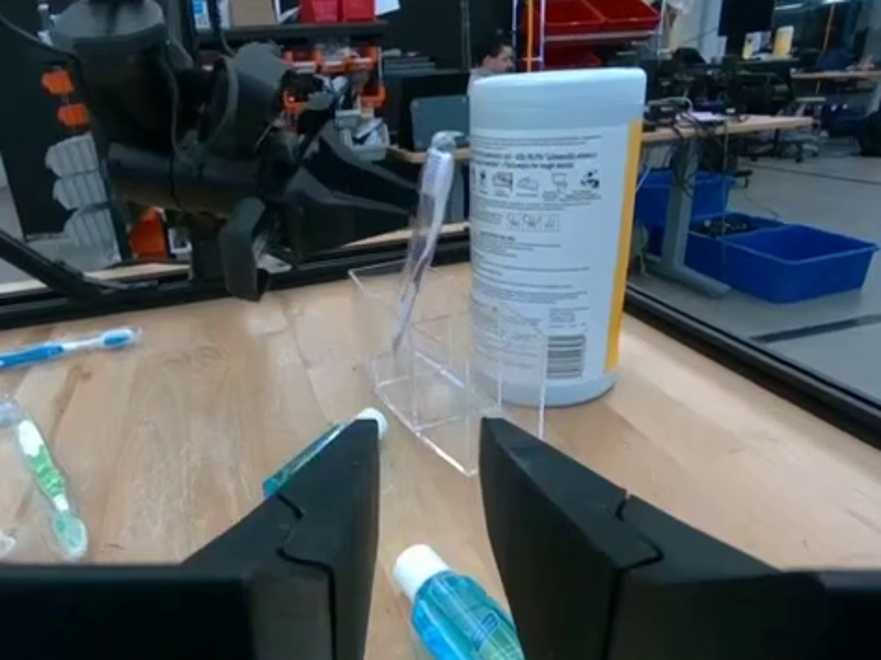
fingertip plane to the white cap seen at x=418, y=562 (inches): 4.9
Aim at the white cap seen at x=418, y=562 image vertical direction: down
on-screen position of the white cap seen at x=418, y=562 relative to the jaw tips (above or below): below
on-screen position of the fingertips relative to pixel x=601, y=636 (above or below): above
